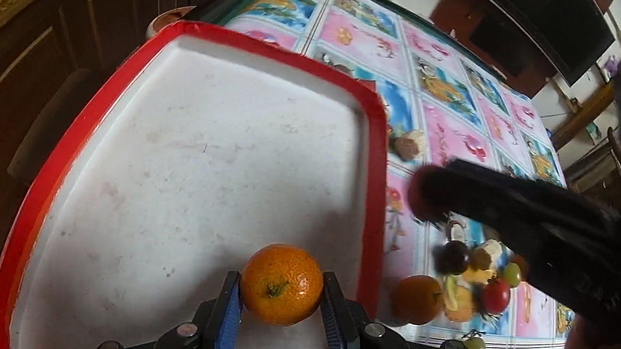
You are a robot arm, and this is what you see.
[request] What's the actual width across the orange at 280,281 (cm)?
[reply] My estimate is 3.2 cm.
[request] Give me the depth of the tomato at 497,293. Measure in cm.
[reply] Around 16.7 cm.
[request] Camera-to-orange at 280,281 range (cm)?
[reply] That's 9.6 cm.
